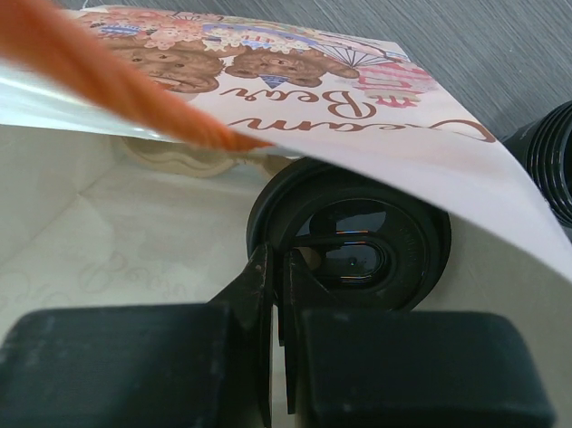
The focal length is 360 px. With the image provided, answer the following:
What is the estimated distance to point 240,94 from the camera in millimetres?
138

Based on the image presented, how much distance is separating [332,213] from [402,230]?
0.029m

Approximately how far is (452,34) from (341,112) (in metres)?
0.260

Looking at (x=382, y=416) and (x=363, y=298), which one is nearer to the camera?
(x=382, y=416)

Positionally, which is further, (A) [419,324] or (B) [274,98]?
(B) [274,98]

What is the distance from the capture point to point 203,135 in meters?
0.116

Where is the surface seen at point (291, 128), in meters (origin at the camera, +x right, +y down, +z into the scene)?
(0.002, -0.027, 0.112)

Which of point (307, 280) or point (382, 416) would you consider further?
point (307, 280)

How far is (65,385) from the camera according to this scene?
0.098ft

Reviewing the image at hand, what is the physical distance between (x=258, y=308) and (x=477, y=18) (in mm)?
353

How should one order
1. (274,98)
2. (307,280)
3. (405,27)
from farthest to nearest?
1. (405,27)
2. (274,98)
3. (307,280)

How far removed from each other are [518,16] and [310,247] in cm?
32.7

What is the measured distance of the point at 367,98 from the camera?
145mm

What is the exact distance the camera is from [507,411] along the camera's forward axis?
2.8cm

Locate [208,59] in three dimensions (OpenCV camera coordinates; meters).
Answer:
(-0.037, -0.074, 0.168)

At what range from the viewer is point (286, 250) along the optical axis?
13.8 cm

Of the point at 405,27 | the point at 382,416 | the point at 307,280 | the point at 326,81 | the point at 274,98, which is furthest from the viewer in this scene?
the point at 405,27

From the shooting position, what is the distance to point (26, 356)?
0.031 m

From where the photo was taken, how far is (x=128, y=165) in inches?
12.51

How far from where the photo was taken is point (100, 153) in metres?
0.308

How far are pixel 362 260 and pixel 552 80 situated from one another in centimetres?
30.8

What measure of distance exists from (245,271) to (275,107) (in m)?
0.060

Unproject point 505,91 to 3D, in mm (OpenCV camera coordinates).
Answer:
(200, -112, 320)
